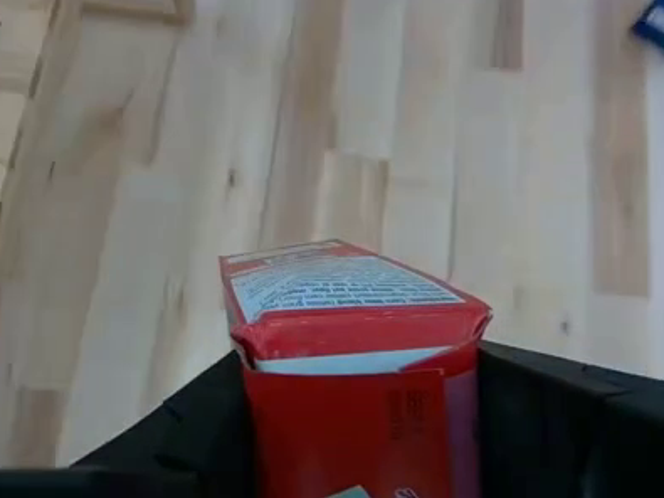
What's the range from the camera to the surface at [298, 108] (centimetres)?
~40.0 centimetres
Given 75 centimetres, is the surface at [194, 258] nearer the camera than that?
yes
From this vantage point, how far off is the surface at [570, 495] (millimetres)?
~61 millimetres
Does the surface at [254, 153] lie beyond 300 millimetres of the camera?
yes
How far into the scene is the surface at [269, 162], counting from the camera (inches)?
~15.2 inches
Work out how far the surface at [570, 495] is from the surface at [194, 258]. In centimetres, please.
~32.3 centimetres
